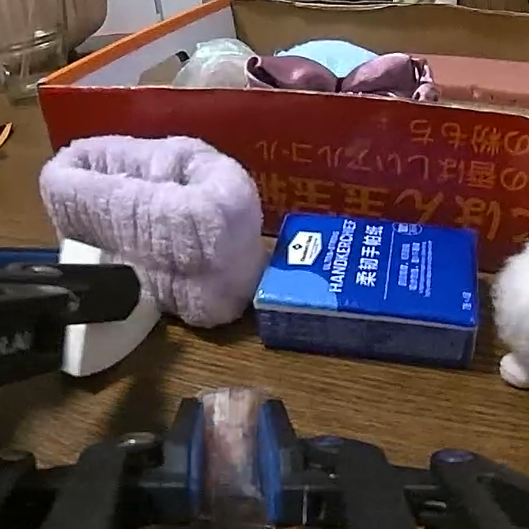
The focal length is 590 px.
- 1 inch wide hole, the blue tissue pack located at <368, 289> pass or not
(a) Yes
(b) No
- b
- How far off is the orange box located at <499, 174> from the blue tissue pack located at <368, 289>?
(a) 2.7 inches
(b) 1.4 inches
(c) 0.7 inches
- a
